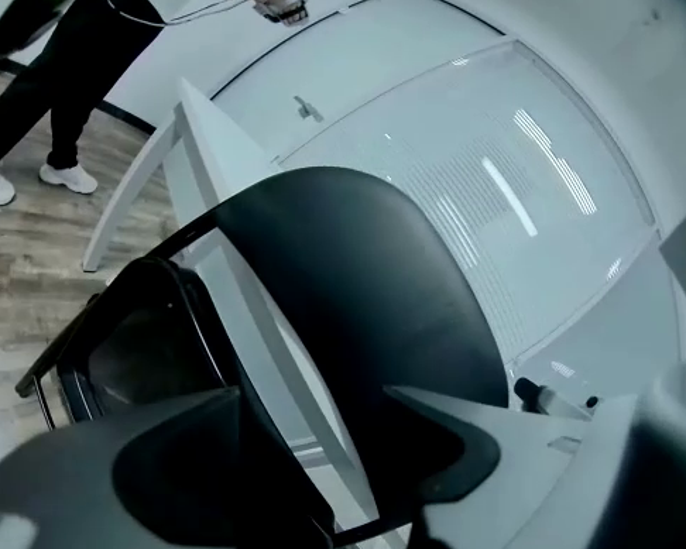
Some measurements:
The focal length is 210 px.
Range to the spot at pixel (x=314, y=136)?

The spot at pixel (x=314, y=136) sits about 89.0 cm away.

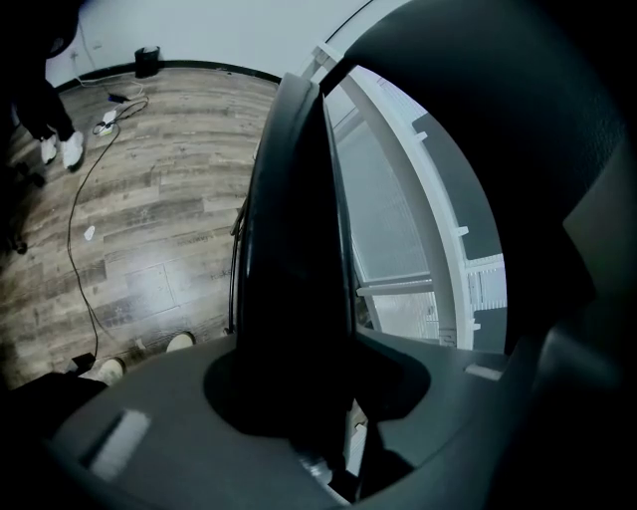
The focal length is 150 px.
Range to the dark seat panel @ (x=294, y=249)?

The dark seat panel @ (x=294, y=249) sits about 8.3 cm away.

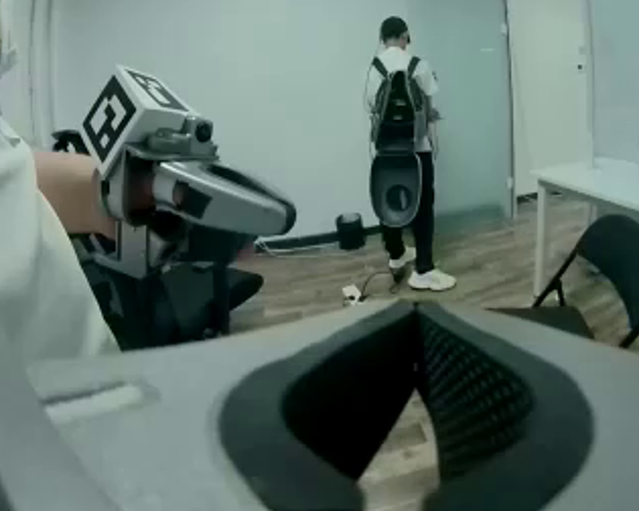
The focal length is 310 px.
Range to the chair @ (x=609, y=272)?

The chair @ (x=609, y=272) sits about 64.3 cm away.

